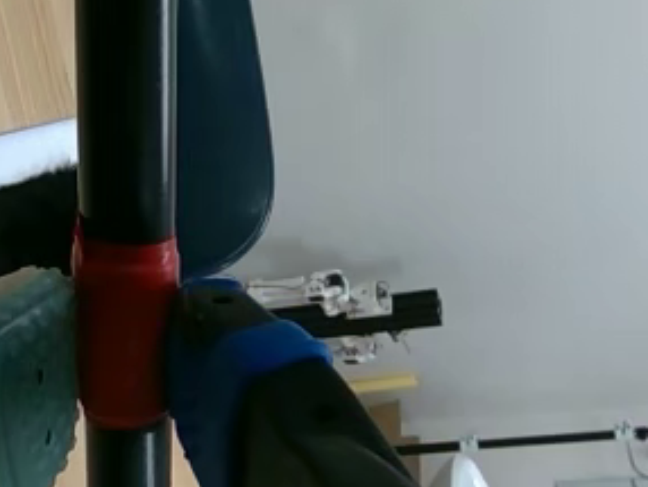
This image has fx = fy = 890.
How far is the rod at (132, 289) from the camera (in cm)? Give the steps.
True span ≈ 1.3 cm
Edge pixels: (75, 289), (173, 289)
Span in the image = 173 - 75 = 98 px
Depth = focal length * true span / span in the image = 890 * 1.3 / 98 = 11.8 cm
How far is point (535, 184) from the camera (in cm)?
170.1
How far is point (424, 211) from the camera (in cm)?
181.6
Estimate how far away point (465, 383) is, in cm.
241.2
